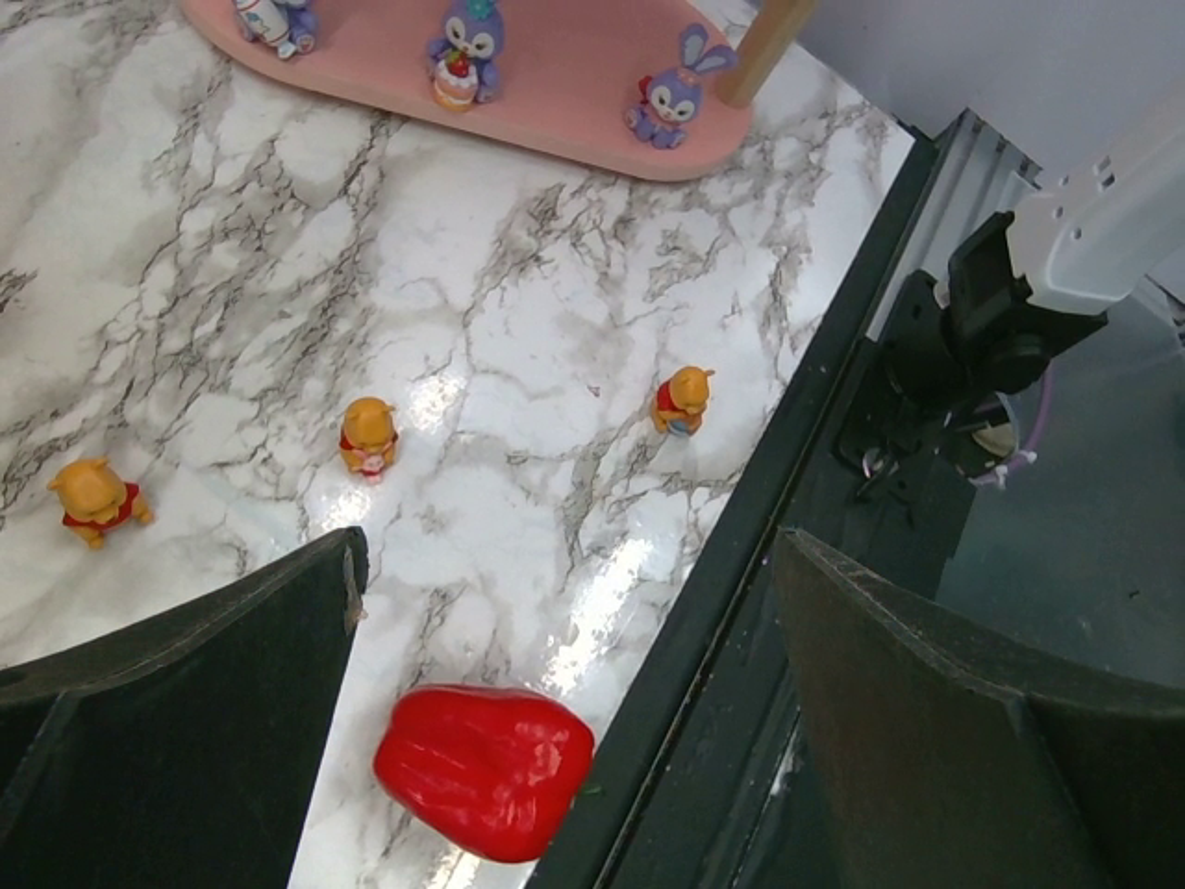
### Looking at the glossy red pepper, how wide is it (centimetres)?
8 centimetres

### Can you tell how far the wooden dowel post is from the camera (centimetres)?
52 centimetres

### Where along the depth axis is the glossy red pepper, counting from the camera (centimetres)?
30 centimetres

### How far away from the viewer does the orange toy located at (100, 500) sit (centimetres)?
30 centimetres

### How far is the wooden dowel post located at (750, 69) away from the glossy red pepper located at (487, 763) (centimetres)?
49 centimetres

